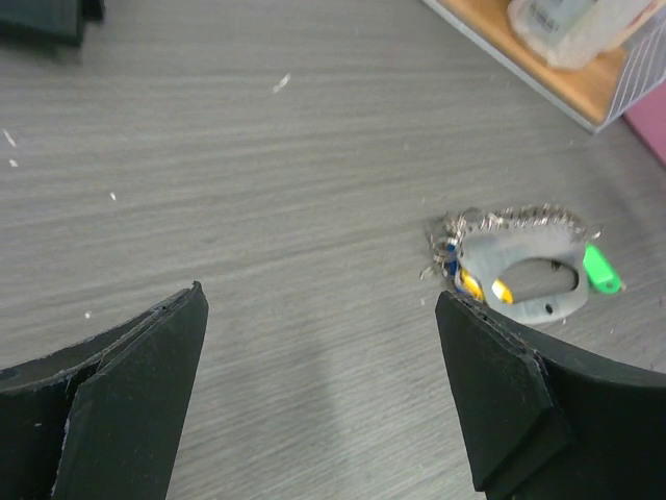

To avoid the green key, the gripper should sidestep left.
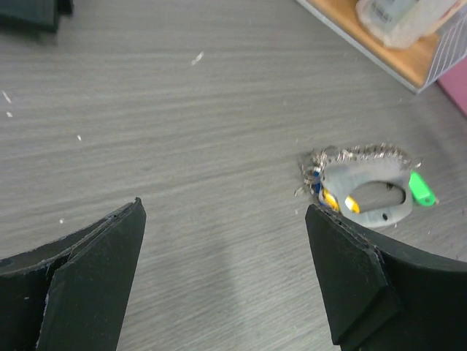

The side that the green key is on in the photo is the right.
